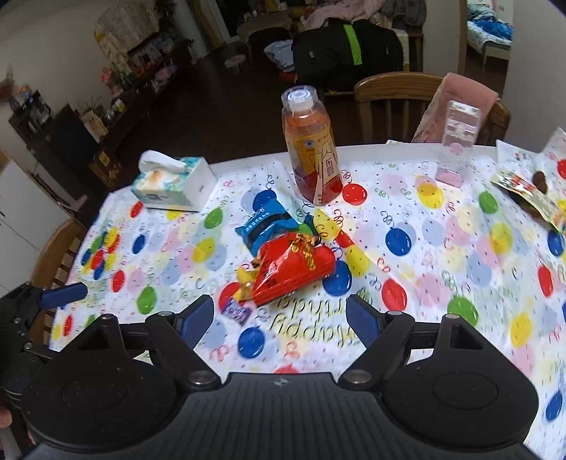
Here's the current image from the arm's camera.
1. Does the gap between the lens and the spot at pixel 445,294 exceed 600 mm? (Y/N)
N.
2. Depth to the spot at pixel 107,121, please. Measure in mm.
2146 mm.
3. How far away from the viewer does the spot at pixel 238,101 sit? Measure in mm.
2163 mm.
